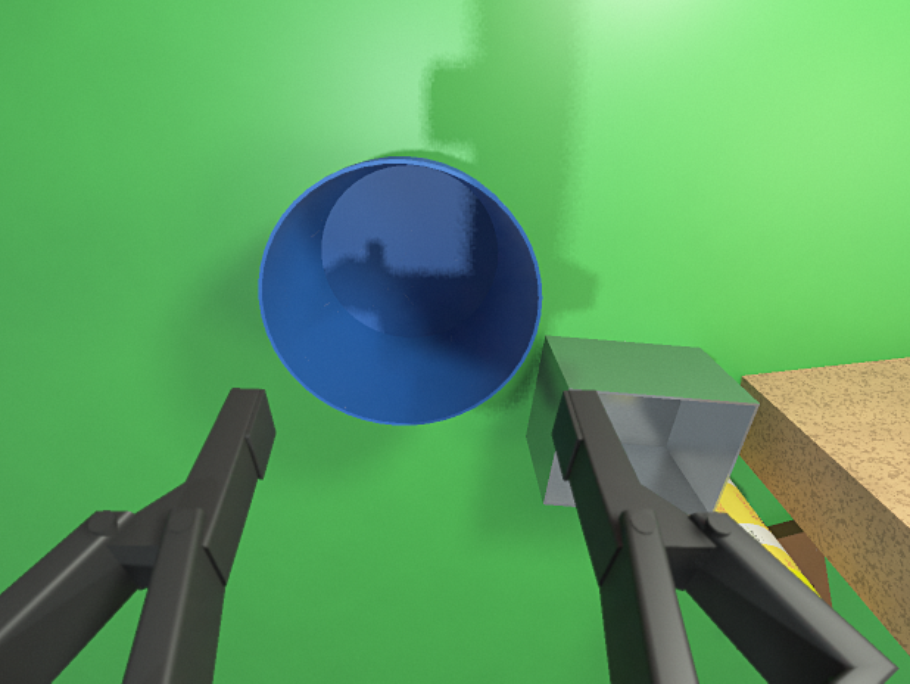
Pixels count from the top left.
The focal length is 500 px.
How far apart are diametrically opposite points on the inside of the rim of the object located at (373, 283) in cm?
approximately 13.7 cm
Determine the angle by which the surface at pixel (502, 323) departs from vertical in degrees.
approximately 7 deg
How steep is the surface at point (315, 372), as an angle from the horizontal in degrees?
approximately 87 deg
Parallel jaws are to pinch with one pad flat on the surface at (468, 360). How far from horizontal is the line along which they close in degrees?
approximately 7 deg
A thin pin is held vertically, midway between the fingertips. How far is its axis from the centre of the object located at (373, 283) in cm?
approximately 2.2 cm
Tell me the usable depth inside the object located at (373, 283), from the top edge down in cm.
approximately 8.8 cm
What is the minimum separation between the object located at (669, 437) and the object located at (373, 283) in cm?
approximately 4.2 cm
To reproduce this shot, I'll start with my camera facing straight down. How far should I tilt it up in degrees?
approximately 26 deg
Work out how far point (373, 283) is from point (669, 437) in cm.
approximately 25.4 cm
